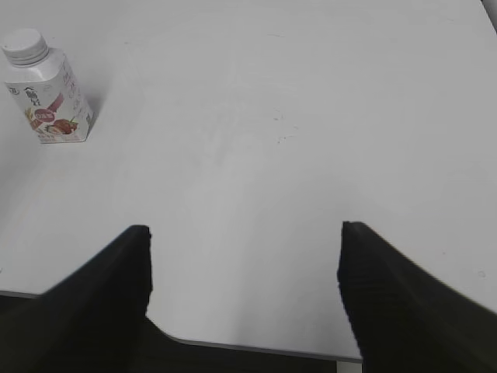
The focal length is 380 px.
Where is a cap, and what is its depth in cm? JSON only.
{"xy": [25, 47], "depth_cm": 35.1}
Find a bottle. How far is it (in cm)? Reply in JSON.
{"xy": [40, 81], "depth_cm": 36.7}
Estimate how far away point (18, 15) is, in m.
0.60
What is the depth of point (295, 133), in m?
0.44
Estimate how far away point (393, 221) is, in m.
0.37
